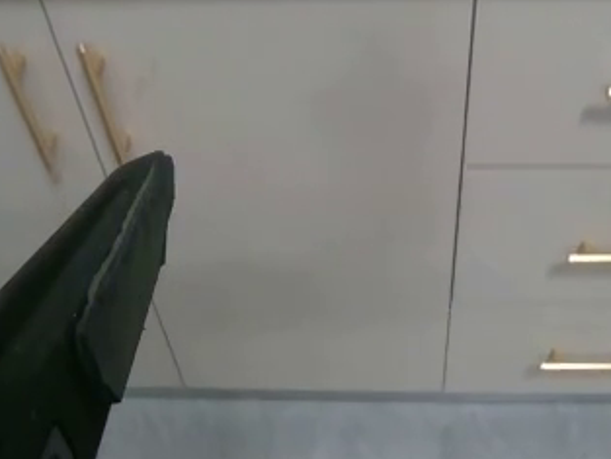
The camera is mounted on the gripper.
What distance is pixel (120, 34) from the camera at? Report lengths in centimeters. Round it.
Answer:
58 centimeters
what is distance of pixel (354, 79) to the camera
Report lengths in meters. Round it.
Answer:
0.58 meters
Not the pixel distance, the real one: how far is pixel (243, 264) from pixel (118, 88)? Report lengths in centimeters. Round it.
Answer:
26 centimeters
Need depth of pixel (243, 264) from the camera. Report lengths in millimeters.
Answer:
779 millimeters
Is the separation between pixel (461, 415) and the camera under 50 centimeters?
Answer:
Nope
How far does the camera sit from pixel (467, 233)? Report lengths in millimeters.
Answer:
698 millimeters
